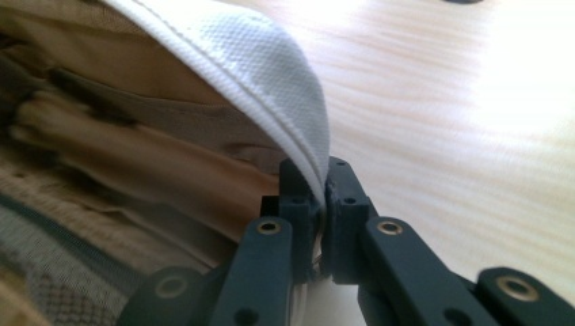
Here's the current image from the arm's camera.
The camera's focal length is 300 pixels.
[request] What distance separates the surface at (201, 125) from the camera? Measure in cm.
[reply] That's 16.8 cm.
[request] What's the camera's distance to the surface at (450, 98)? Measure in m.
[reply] 0.198 m from the camera.
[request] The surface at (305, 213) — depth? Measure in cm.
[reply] Close to 7.8 cm.
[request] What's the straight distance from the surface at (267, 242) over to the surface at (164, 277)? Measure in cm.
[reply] Just about 2.2 cm.
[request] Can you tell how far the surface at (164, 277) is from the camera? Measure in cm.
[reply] Somewhere near 5.9 cm.
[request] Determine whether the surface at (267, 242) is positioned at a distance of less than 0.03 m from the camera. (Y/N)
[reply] N
